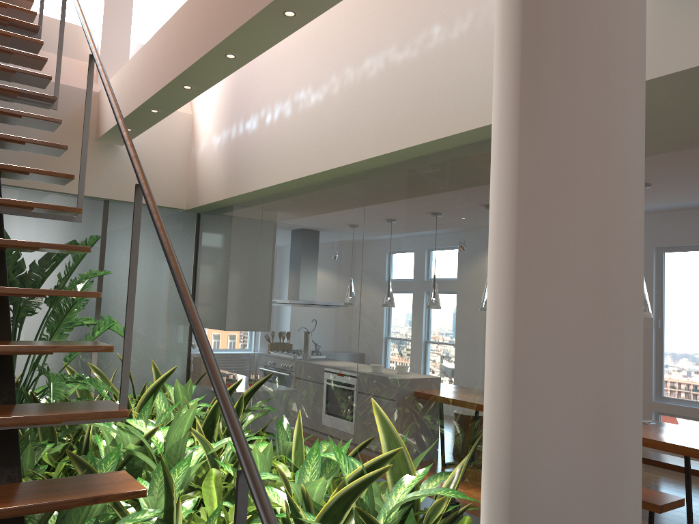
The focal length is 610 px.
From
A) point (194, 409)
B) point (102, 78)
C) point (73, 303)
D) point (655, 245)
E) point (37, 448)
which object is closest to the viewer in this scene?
point (102, 78)

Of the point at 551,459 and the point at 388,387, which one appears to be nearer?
the point at 551,459

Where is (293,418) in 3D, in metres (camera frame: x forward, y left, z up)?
(3.74, 0.35, -0.97)

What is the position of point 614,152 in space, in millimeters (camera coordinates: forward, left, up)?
(1219, -533, 221)

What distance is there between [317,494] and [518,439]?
3.98 ft

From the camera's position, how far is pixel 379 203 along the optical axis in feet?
10.6

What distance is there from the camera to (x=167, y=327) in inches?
200

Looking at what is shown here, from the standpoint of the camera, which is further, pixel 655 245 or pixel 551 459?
pixel 655 245

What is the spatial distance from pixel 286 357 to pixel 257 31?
6.62 ft

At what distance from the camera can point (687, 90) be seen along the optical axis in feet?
6.53

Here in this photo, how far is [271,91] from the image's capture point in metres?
4.03

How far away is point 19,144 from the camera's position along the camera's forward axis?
2.67 m

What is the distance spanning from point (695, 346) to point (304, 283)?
4.70m

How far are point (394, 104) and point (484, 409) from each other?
6.41 feet

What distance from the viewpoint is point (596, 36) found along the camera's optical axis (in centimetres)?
123

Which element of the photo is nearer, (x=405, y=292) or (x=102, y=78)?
(x=102, y=78)

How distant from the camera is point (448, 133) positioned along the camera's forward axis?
2.63 metres

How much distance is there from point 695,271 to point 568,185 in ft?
19.9

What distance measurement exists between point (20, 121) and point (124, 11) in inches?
95.5

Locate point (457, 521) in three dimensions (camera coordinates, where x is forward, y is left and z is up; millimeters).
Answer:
(2301, -409, -987)

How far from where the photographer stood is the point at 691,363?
20.7ft

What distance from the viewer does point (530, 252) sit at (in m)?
1.24

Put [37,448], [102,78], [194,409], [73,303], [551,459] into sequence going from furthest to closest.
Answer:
1. [73,303]
2. [37,448]
3. [194,409]
4. [102,78]
5. [551,459]
